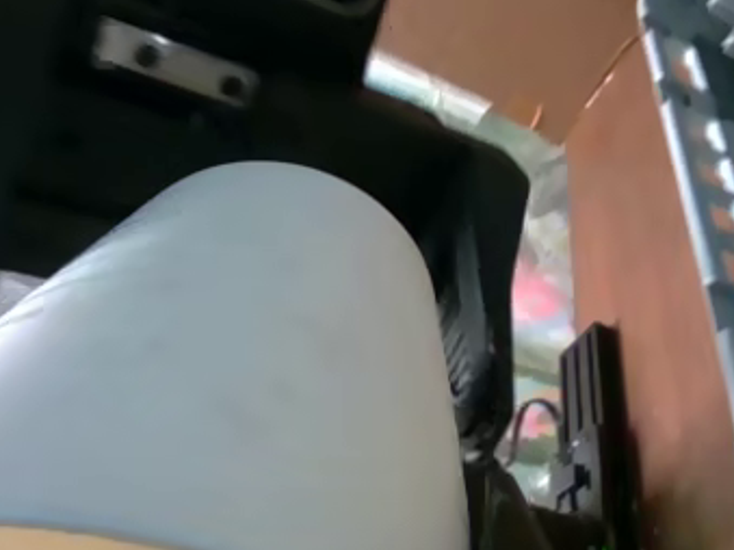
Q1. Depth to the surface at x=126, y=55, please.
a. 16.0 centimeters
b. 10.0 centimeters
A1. a

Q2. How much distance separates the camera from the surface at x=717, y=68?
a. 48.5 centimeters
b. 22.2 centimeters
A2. a

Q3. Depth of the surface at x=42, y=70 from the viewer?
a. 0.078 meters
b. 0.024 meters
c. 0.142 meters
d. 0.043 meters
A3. c

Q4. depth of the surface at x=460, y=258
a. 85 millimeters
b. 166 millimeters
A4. b

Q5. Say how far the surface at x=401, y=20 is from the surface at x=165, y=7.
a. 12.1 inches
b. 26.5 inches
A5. b

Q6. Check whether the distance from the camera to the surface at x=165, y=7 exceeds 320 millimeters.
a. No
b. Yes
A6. a

